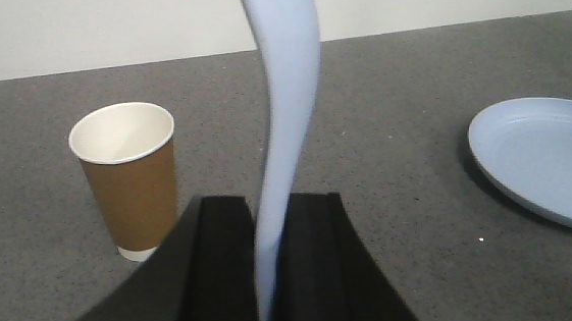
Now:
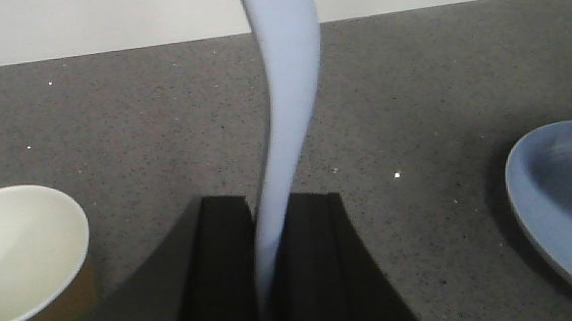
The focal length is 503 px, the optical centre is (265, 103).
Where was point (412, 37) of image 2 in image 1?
[413, 49]
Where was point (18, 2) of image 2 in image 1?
[110, 22]
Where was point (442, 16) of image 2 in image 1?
[440, 34]
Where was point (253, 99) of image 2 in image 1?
hidden
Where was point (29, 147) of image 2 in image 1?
hidden
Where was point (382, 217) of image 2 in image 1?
[375, 165]
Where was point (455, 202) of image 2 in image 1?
[432, 156]
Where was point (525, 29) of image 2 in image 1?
[510, 42]
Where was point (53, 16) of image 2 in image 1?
[133, 33]
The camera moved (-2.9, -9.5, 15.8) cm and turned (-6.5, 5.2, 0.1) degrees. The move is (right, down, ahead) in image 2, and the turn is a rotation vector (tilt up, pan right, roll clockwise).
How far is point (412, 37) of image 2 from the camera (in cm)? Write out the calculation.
Match in image 1: (413, 49)
Lens distortion: small
With the camera's turn undone = (413, 49) rotated by (6.5, -5.2, -0.1) degrees = (367, -8)
Disparity in x = 367 - 412 = -45 px
Pixels from centre = 367 - 265 = 102 px
Depth = (focal length * move right - pixels from centre * move ahead) / disparity = (503 * (-2.9) - 102 * 15.8) / (-45) = (-1458.7 - 1611.6) / (-45) = -3070.3 / (-45) = 68.2 cm
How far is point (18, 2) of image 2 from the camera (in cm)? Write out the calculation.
Match in image 1: (110, 22)
Lens distortion: small
With the camera's turn undone = (110, 22) rotated by (6.5, -5.2, -0.1) degrees = (53, -41)
Disparity in y = -41 - 2 = -43 px
Pixels from centre = -41 - 103 = -144 px
Depth = (focal length * move down - pixels from centre * move ahead) / disparity = (503 * (-9.5) - (-144) * 15.8) / (-43) = (-4778.5 - (-2275.2)) / (-43) = -2503.3 / (-43) = 58.2 cm
